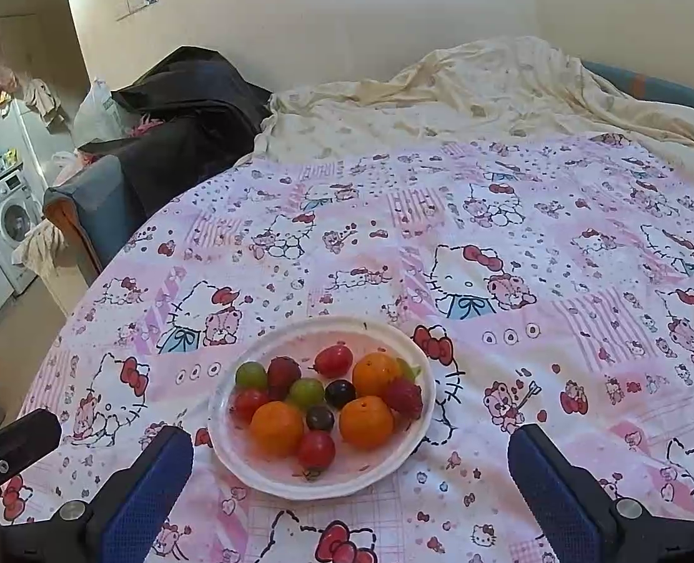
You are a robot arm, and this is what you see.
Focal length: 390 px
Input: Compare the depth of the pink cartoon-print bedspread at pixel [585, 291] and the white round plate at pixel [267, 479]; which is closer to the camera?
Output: the white round plate
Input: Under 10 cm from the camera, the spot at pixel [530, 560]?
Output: no
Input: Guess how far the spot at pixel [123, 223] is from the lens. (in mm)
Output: 614 mm
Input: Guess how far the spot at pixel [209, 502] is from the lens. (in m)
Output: 0.253 m
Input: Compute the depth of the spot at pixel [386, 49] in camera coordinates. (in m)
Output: 1.404 m
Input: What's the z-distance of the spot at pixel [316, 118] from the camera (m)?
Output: 1.278 m
